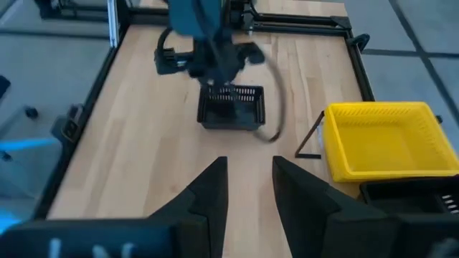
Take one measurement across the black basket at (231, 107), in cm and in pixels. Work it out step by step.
Physical size ≈ 15.8 cm
Edge pixels: (197, 105), (264, 108)
Apparent size = √((264 − 197)² + (108 − 105)²) = 67 px
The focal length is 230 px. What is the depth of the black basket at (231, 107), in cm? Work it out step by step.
Distance from the camera = focal length × physical size ÷ apparent size = 230 × 15.8 ÷ 67 = 54.2 cm
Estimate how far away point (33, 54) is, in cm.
181.9
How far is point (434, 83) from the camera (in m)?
1.765
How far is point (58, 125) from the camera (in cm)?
51.0
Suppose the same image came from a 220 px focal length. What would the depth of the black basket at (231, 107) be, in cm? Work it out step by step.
Distance from the camera = focal length × physical size ÷ apparent size = 220 × 15.8 ÷ 67 = 51.9 cm
